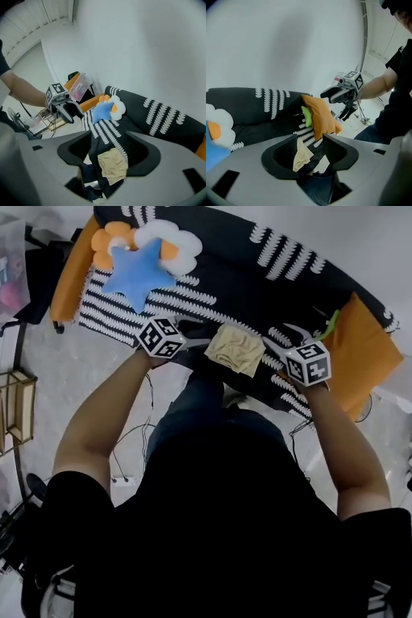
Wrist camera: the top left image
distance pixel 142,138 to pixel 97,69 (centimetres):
140.9
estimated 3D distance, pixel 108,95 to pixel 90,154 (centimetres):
84.3
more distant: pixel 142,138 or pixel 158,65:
pixel 158,65
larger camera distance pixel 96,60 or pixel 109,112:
pixel 96,60
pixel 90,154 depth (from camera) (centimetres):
48.5
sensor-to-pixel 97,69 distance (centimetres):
123.0
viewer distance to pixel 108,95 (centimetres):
100.5
